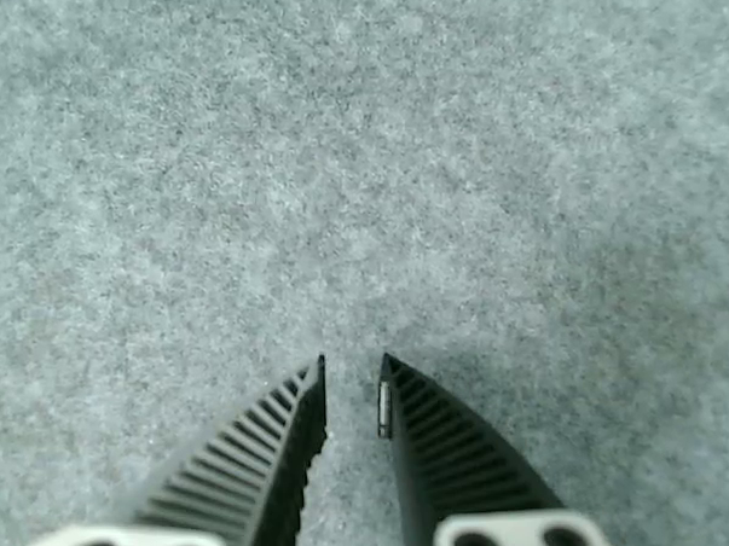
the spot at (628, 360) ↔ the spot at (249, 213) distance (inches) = 4.7
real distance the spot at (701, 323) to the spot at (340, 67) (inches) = 5.2
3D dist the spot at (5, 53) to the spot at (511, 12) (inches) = 6.2
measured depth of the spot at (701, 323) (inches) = 6.2
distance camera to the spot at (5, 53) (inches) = 6.6
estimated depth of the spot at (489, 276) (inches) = 6.3
